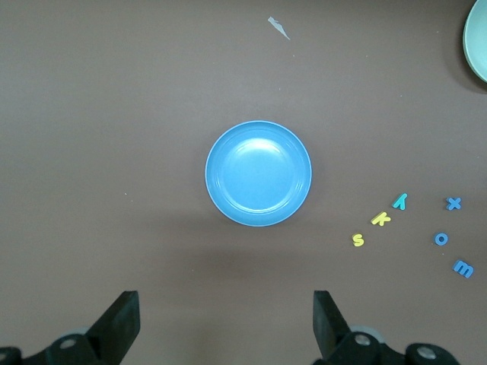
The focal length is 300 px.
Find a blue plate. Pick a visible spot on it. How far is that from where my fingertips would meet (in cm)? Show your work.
Where the fingertips would meet: pixel (227, 297), depth ≈ 16.4 cm
Blue plate: pixel (257, 174), depth ≈ 56.5 cm
Ahead = object depth − fingertip depth = 56.5 − 16.4 = 40.1 cm
Right of the fingertips ≈ 3.3 cm
Down from the fingertips ≈ -8.4 cm
Total distance = √(ahead² + right² + down²) = √(40.1² + 3.3² + (-8.4)²) = 41.1 cm
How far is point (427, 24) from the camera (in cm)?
54.3
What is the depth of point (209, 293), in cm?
59.8
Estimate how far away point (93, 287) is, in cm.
59.7
